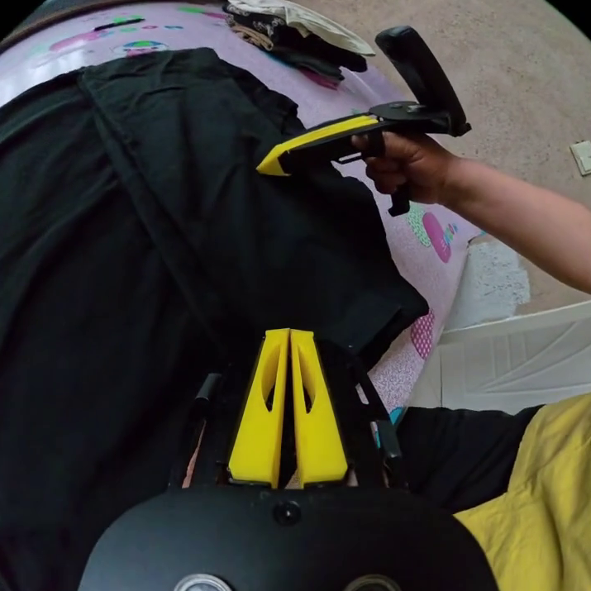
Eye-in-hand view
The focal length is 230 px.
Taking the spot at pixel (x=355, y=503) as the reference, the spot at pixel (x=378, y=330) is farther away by 17.1 centimeters.
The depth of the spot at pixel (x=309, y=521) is 3.6 centimeters.
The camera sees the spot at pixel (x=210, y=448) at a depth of 5.9 centimeters.
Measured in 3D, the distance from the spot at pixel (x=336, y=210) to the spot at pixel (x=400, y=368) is 20.2 centimeters.
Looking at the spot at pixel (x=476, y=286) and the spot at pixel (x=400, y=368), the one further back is the spot at pixel (x=476, y=286).
